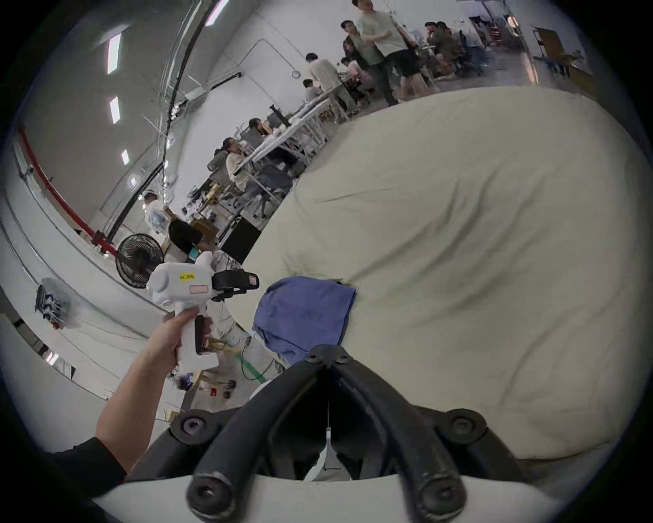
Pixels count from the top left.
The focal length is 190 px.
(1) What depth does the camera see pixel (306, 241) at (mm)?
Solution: 634 mm from the camera.
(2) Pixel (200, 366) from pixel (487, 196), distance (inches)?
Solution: Estimated: 25.7 in.
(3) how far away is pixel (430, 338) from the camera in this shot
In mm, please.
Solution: 272 mm or so.
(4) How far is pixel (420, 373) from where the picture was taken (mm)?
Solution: 249 mm.
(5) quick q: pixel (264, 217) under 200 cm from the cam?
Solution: No
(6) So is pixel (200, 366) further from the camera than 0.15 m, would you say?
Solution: Yes
